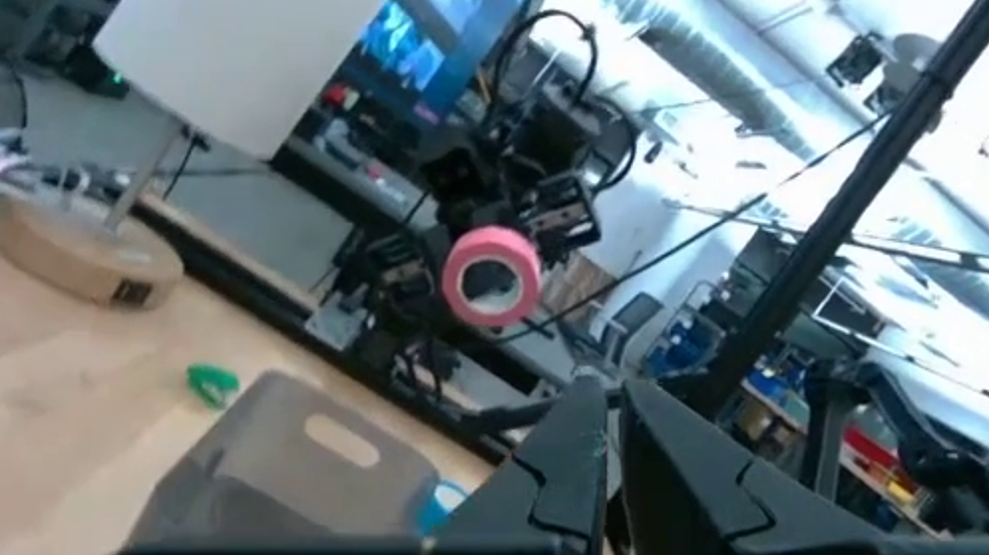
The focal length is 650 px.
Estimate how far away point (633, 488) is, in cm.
9.4
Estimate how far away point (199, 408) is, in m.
0.488
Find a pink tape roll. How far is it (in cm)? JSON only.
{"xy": [496, 245], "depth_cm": 40.8}
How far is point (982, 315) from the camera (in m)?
5.193
